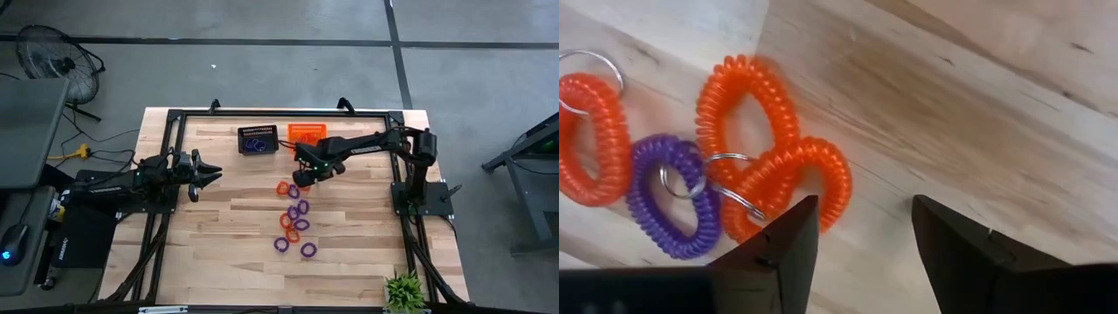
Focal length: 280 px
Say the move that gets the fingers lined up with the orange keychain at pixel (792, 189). 3.0 cm to the left and 0.5 cm up should do it.
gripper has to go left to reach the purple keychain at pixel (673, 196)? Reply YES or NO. YES
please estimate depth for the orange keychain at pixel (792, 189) Somewhere near 11.3 cm.
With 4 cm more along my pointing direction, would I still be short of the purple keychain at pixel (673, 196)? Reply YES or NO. NO
